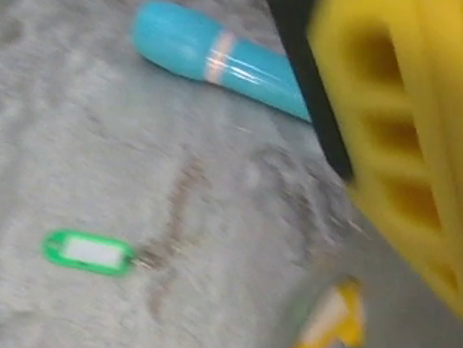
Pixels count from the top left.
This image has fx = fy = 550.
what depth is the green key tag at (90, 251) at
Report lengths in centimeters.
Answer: 29.1
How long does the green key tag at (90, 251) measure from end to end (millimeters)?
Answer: 48
